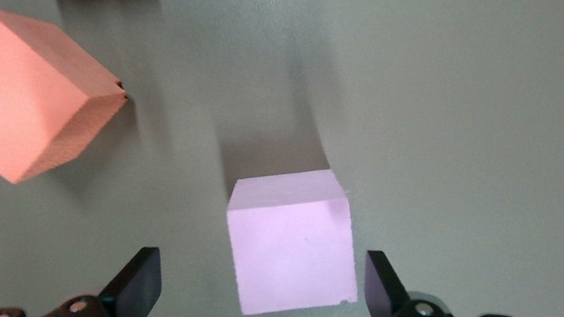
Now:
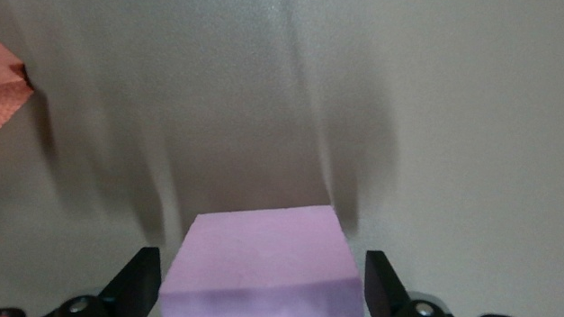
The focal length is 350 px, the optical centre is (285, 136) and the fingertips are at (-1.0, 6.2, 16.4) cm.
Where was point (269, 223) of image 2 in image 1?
[289, 180]
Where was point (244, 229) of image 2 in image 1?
[272, 184]
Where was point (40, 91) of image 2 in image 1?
[131, 98]
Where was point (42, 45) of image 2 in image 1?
[132, 68]
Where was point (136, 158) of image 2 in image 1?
[195, 141]
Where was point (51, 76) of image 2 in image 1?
[138, 88]
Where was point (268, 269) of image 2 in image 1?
[291, 198]
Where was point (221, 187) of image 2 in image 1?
[254, 160]
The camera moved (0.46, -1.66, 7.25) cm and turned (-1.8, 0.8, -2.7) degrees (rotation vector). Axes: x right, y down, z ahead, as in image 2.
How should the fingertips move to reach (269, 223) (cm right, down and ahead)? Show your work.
Match in image 1: (289, 180)
Lens distortion: small
With the camera's turn undone = (289, 180) rotated by (1.8, -0.8, 2.7) degrees = (282, 169)
Disparity in y = 169 − 223 = -54 px
Pixels from centre = 169 − 136 = 33 px
Depth = (focal length × move down − pixels from centre × move ahead) / disparity = (350 × (-1.66) − 33 × 7.25) / (-54) = (-581 − 239.25) / (-54) = -820.25 / (-54) = 15.2 cm
Right of the camera = (x − centre x) × depth / focal length = (269 − 285) × 15.2 / 350 = -0.7 cm
Down from the camera = (y − centre y) × depth / focal length = (223 − 136) × 15.2 / 350 = 3.8 cm
Offset = (right, down, depth) − fingertips = (-0.7, 3.8, 15.2) − (-1.0, 6.2, 16.4) = (0.3, -2.4, -1.2) cm
If I closed now, would that point be between the fingertips? no
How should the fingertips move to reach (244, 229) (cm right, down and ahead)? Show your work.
Match in image 1: (272, 184)
Lens distortion: small
With the camera's turn undone = (272, 184) rotated by (1.8, -0.8, 2.7) degrees = (265, 172)
Disparity in y = 172 − 229 = -57 px
Pixels from centre = 172 − 136 = 36 px
Depth = (focal length × move down − pixels from centre × move ahead) / disparity = (350 × (-1.66) − 36 × 7.25) / (-57) = (-581 − 261) / (-57) = -842 / (-57) = 14.8 cm
Right of the camera = (x − centre x) × depth / focal length = (244 − 285) × 14.8 / 350 = -1.7 cm
Down from the camera = (y − centre y) × depth / focal length = (229 − 136) × 14.8 / 350 = 3.9 cm
Offset = (right, down, depth) − fingertips = (-1.7, 3.9, 14.8) − (-1.0, 6.2, 16.4) = (-0.7, -2.3, -1.6) cm
If I closed now, would that point be between the fingertips? no
